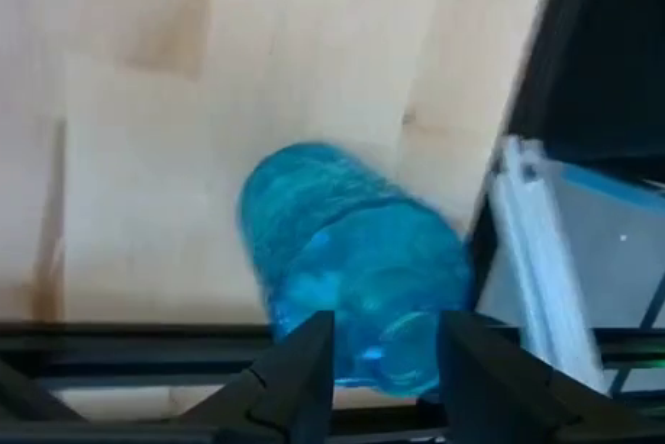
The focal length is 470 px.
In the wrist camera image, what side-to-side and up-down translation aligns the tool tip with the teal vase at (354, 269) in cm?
left 0.9; up 0.8
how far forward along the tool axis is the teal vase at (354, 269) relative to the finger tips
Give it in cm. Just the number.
2.0
